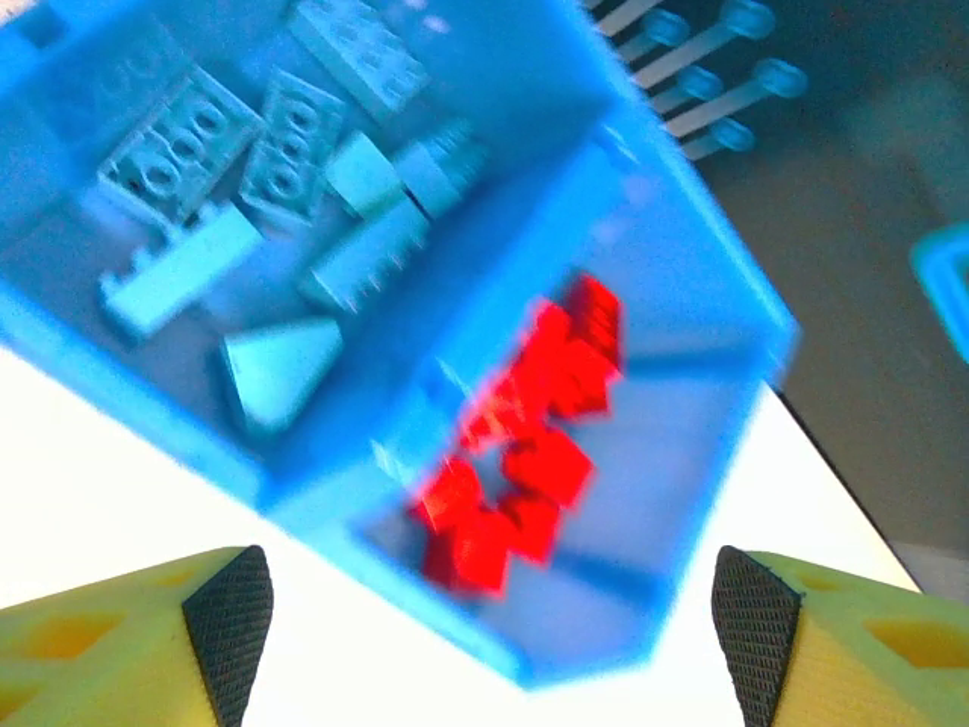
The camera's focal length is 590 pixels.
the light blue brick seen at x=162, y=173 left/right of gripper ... left
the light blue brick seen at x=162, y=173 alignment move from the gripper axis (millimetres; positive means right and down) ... (-135, -34)
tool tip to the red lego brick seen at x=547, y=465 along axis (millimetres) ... 198
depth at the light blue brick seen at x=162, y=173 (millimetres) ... 236
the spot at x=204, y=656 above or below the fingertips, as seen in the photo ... below
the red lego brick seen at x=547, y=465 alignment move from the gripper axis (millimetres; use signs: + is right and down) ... (30, 126)
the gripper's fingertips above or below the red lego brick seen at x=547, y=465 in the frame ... below
